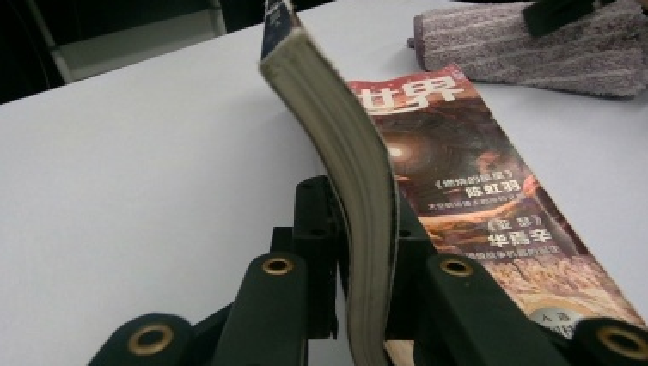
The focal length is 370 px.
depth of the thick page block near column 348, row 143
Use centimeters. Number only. 6.4
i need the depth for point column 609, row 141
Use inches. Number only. 9.4
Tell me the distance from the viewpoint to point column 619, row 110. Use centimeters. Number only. 26.9
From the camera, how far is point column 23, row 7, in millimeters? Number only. 1321
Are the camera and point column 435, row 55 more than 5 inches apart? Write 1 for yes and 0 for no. 1
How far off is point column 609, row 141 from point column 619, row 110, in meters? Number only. 0.048
